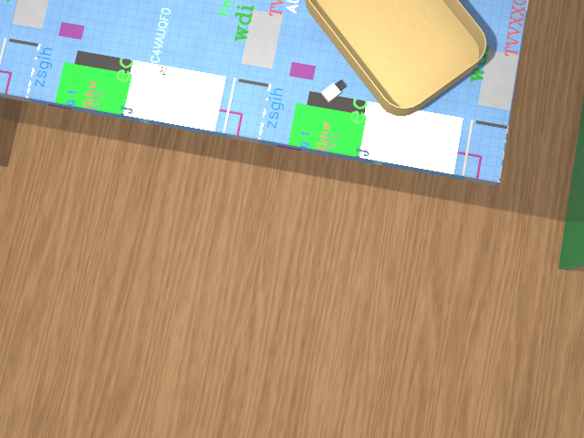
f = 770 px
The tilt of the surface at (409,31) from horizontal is 0 degrees.
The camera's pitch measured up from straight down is 8 degrees.
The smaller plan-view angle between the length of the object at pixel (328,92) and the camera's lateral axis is 38 degrees.
